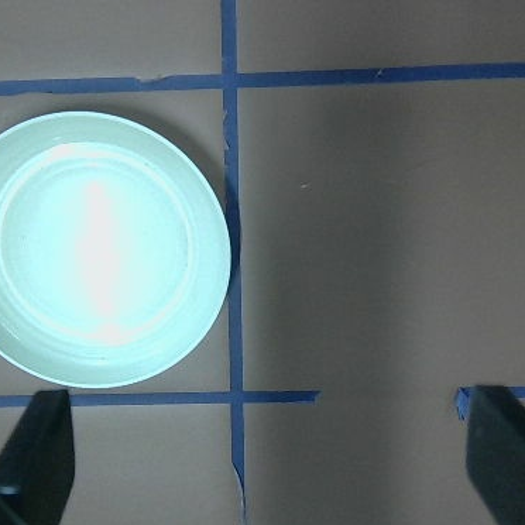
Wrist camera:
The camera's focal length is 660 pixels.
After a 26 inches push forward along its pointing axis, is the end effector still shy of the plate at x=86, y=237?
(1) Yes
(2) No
(2) No
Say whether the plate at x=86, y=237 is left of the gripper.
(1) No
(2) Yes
(2) Yes
